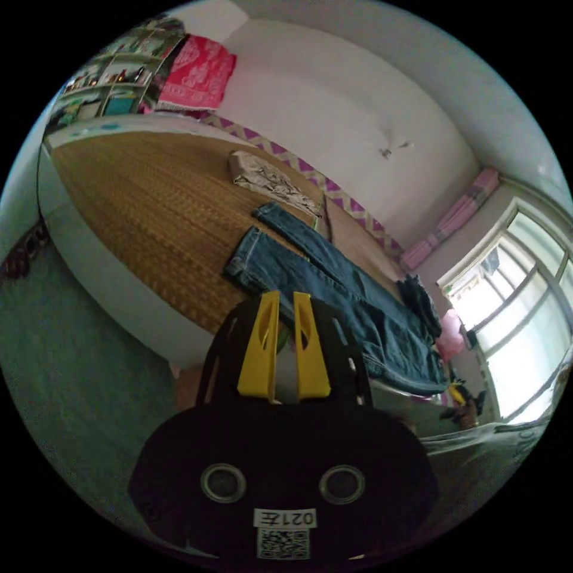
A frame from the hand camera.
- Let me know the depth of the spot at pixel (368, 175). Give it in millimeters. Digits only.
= 1646
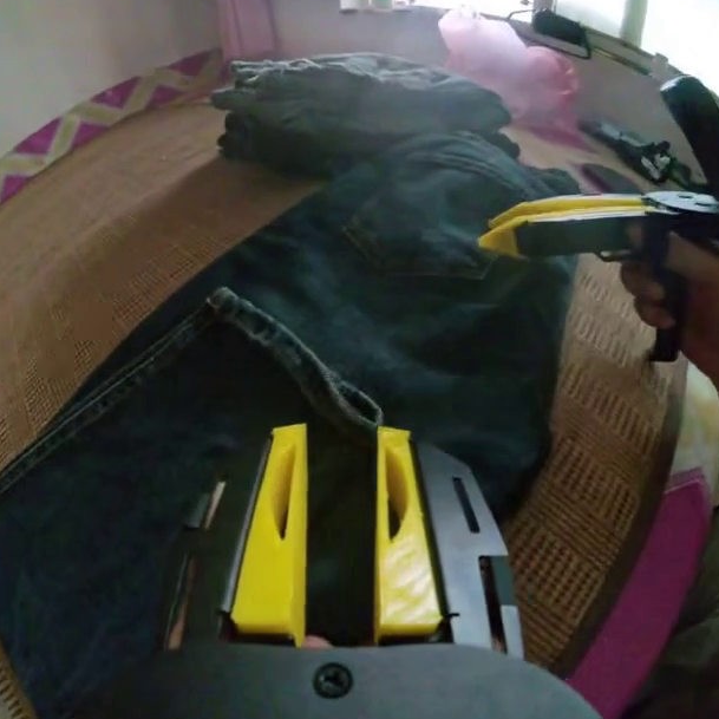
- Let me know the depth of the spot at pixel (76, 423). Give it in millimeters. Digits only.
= 196
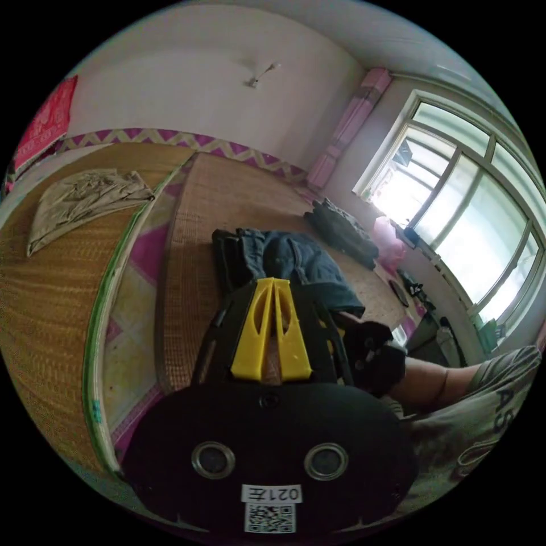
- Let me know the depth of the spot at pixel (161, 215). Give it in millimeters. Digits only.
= 381
